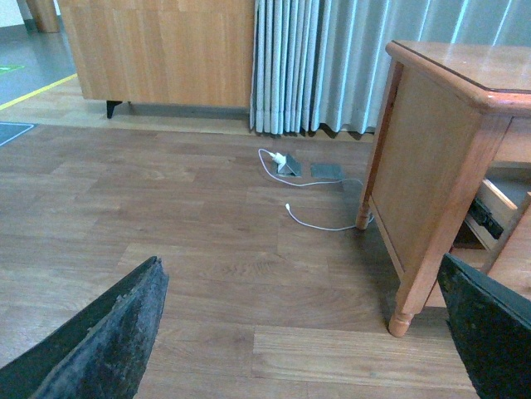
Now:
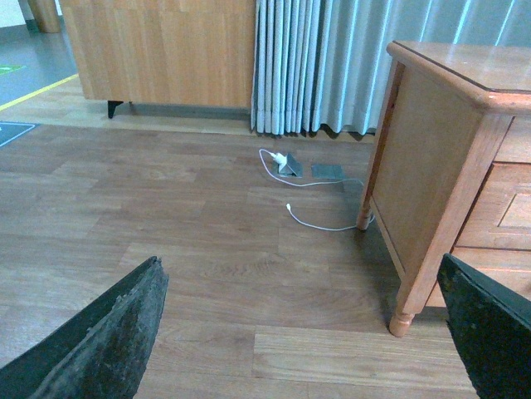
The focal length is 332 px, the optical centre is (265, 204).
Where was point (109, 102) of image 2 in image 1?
[108, 102]
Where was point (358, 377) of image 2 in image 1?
[357, 377]
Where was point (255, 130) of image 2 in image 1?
[255, 129]
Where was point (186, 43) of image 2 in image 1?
[185, 43]
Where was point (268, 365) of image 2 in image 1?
[267, 365]
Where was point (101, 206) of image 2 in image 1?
[100, 206]
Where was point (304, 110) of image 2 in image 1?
[303, 109]
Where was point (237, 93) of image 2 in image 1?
[236, 93]
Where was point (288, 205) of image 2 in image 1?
[287, 205]
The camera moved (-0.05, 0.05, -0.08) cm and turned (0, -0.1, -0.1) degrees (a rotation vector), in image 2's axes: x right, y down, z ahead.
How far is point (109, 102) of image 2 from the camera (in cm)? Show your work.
In image 1: (108, 102)
Lens distortion: small
With the camera's turn undone = (108, 102) rotated by (0, 0.1, 0.1) degrees = (109, 102)
Shift in x = 109 - 109 = 0 px, too small to triangulate
Depth ≈ 170.4 cm
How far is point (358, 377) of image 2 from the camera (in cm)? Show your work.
In image 1: (357, 377)
Lens distortion: small
With the camera's turn undone = (357, 377) rotated by (0, 0.1, 0.1) degrees = (357, 377)
Shift in x = 357 - 358 = -1 px, too small to triangulate
Depth ≈ 62.3 cm
